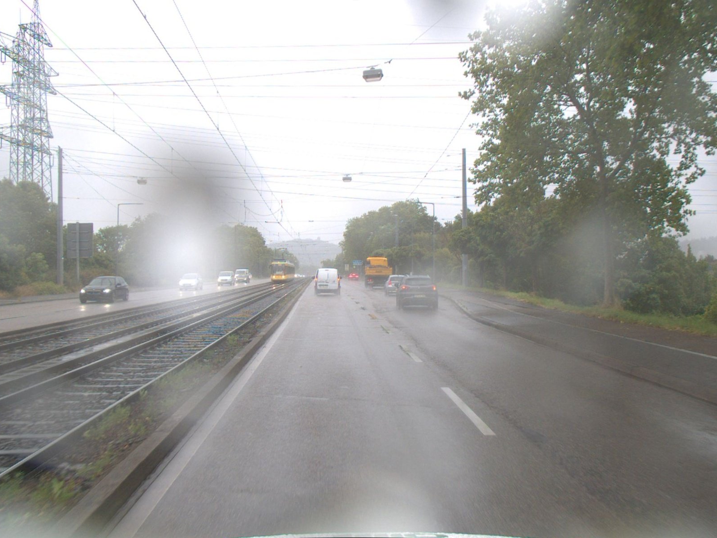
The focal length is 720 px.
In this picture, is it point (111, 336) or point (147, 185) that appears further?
point (147, 185)

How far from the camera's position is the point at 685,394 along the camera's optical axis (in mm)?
9854

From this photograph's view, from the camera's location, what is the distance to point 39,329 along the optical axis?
73.9 feet

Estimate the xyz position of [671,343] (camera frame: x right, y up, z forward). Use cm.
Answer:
(642, -146, 1487)

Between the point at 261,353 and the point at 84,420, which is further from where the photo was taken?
the point at 261,353

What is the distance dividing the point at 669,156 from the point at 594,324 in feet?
23.8

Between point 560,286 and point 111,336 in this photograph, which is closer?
point 111,336

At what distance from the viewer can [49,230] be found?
69798mm

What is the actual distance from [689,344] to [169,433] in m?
11.6

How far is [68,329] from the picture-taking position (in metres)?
22.0

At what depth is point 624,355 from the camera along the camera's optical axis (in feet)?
43.8

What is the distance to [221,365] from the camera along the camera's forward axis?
13213mm

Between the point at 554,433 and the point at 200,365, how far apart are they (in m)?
7.37

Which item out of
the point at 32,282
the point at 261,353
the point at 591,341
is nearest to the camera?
the point at 261,353

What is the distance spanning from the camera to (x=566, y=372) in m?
12.0

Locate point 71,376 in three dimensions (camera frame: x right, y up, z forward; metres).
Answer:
(-4.84, -1.73, 12.15)

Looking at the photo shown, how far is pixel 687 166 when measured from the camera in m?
23.4

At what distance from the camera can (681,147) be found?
23.1 meters

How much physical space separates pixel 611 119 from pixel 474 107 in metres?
4.54

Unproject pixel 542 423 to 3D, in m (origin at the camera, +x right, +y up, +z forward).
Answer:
(1.99, -1.59, 7.83)

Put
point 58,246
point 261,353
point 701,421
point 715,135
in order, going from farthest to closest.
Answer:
point 58,246
point 715,135
point 261,353
point 701,421

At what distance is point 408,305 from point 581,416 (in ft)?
72.3

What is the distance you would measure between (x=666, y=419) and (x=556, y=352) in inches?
283
